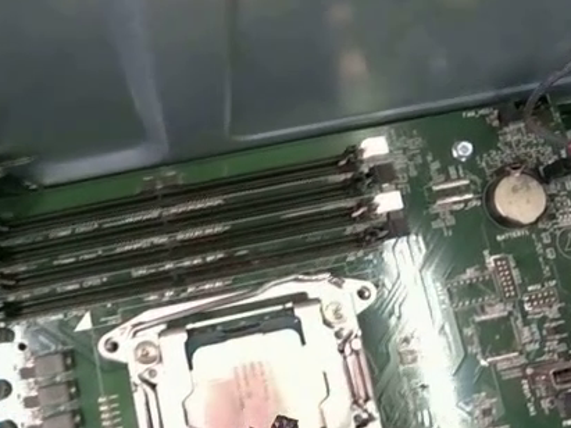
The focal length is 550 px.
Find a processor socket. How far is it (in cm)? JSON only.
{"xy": [221, 363], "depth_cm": 19.4}
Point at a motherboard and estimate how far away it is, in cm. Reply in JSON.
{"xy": [11, 363], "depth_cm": 20.0}
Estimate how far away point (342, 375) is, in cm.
19.6
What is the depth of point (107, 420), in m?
0.197
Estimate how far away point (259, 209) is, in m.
0.209
